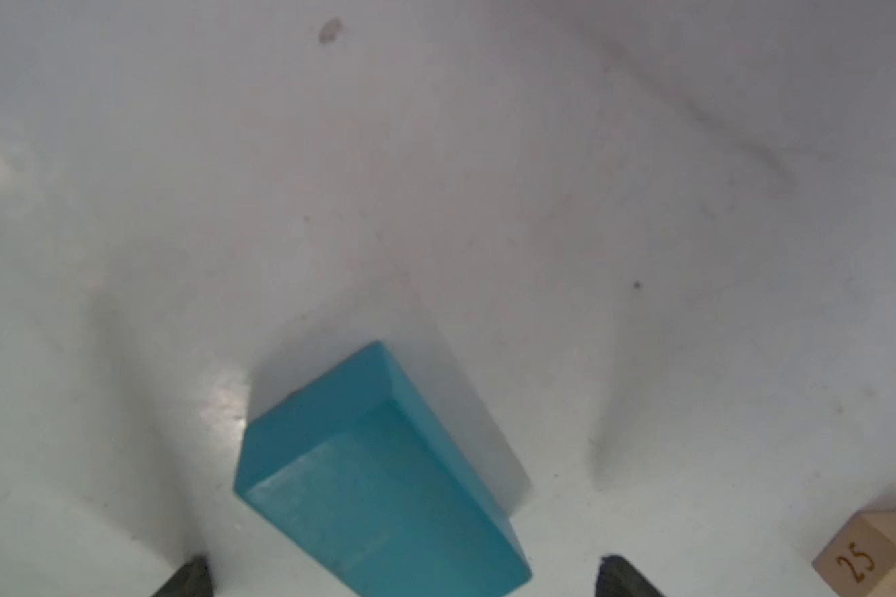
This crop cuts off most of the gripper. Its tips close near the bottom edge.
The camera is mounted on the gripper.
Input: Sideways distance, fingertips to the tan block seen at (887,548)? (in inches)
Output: 5.8 in right
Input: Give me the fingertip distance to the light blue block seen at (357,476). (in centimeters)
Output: 3.3 cm
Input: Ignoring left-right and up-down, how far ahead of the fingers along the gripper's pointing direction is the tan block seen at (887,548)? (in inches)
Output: 1.1 in
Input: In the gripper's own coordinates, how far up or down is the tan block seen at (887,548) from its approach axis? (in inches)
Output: 1.1 in down
